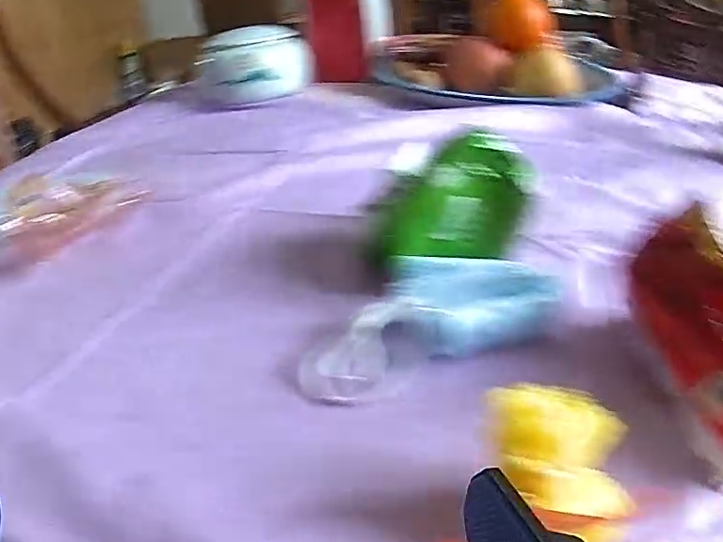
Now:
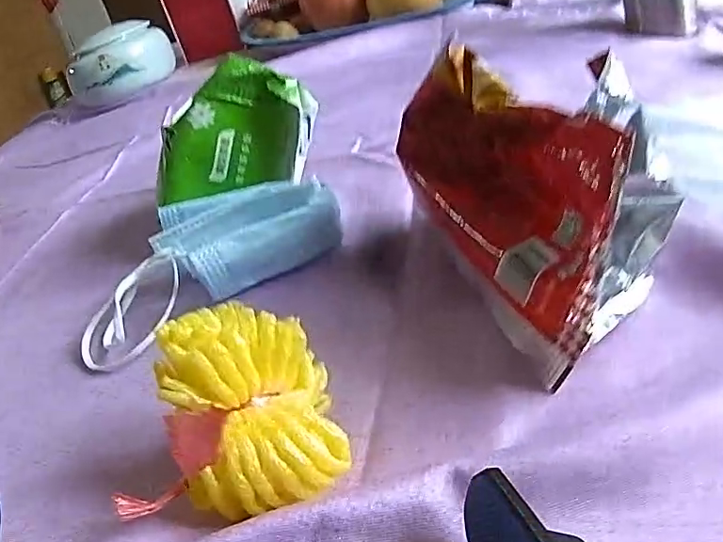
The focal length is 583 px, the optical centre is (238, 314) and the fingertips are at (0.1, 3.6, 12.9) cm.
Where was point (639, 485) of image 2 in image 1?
out of view
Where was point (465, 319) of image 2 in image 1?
[648, 416]
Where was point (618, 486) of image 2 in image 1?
out of view
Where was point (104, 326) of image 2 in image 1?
[320, 354]
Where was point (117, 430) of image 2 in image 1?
[369, 467]
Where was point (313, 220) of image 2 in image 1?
[545, 307]
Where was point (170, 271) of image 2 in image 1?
[408, 320]
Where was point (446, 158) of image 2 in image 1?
[668, 288]
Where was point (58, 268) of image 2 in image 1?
[238, 274]
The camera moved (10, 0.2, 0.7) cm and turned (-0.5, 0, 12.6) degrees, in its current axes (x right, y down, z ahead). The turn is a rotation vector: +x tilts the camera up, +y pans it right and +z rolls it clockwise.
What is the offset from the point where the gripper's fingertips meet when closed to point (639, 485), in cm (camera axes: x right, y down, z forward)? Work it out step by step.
Match in image 1: out of view, so can't triangulate
Depth ≈ 11.1 cm
Right of the camera ≈ 9.6 cm
Down from the camera ≈ 4.1 cm
Offset = (right, down, depth) - fingertips = (9.6, 4.1, 11.1) - (0.1, 3.6, 12.9) = (9.5, 0.5, -1.8) cm
If I closed now, would that point be between the fingertips? no
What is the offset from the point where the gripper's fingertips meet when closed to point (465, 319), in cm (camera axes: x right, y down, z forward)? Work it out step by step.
Match in image 1: (648, 416)
Lens distortion: too large to triangulate
Depth ≈ 18.4 cm
Right of the camera ≈ 7.6 cm
Down from the camera ≈ 0.2 cm
Offset = (right, down, depth) - fingertips = (7.6, 0.2, 18.4) - (0.1, 3.6, 12.9) = (7.5, -3.4, 5.5) cm
If I closed now, would that point be between the fingertips? no
